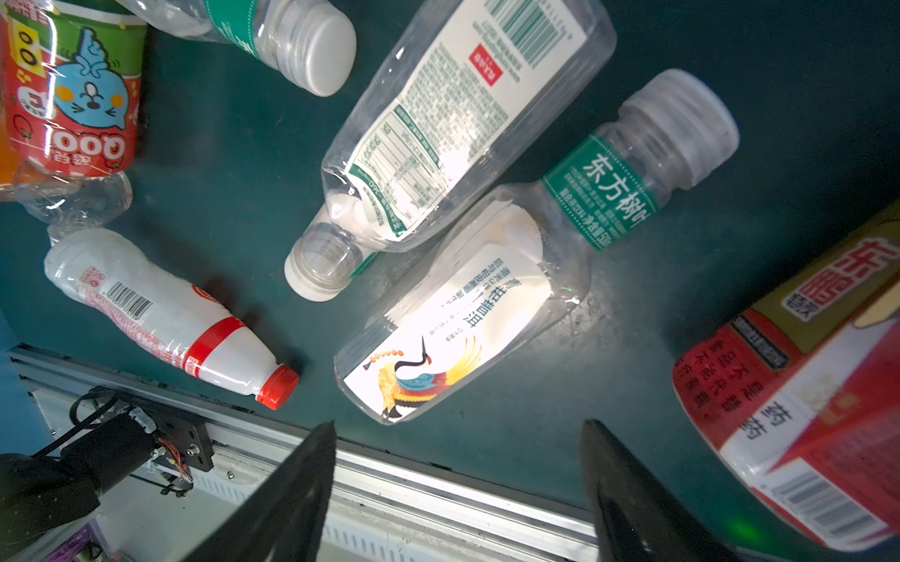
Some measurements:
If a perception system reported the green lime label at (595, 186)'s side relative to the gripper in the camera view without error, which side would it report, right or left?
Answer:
Right
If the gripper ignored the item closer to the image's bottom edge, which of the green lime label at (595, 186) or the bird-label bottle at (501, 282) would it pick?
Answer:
The green lime label
